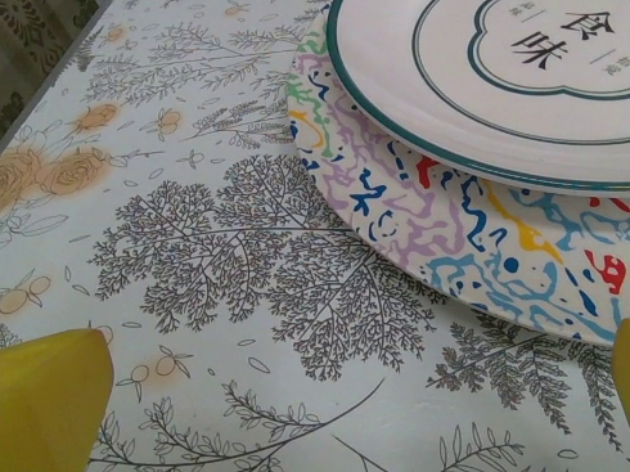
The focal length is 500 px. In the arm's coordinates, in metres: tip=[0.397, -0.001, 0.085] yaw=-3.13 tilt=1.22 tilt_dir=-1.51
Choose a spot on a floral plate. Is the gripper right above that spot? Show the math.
Floral plate: at (565, 266)
Where the gripper would land: (391, 450)
Gap right in the picture ≈ 0.059 m
Gap up in the picture ≈ 0.044 m
Picture right, in the arm's axes = (cos(yaw), sin(yaw)) = (cos(-3.13), sin(-3.13)) = (-1.000, -0.012)
Picture up, in the arm's axes = (-sin(yaw), cos(yaw)) = (0.012, -1.000)
Move = gap right · picture right + gap up · picture up = 0.059 · (-1.000, -0.012) + 0.044 · (0.012, -1.000) = (-0.058, -0.045) m
New position = tip + move = (0.397, -0.001) + (-0.058, -0.045) = (0.339, -0.046) m
Distance to move = √((-0.058)² + (-0.045)²) = 0.073 m
Lined up (within 0.02 m)? 0.073 ≥ 0.02, so no
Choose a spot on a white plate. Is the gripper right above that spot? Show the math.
White plate: at (547, 43)
Where the gripper would land: (391, 450)
Gap right in the picture ≈ 0.081 m
Gap up in the picture ≈ 0.148 m
Picture right, in the arm's axes = (cos(yaw), sin(yaw)) = (cos(-3.13), sin(-3.13)) = (-1.000, -0.012)
Picture up, in the arm's axes = (-sin(yaw), cos(yaw)) = (0.012, -1.000)
Move = gap right · picture right + gap up · picture up = 0.081 · (-1.000, -0.012) + 0.148 · (0.012, -1.000) = (-0.079, -0.149) m
New position = tip + move = (0.397, -0.001) + (-0.079, -0.149) = (0.318, -0.150) m
Distance to move = √((-0.079)² + (-0.149)²) = 0.169 m
Lined up (within 0.02 m)? 0.169 ≥ 0.02, so no
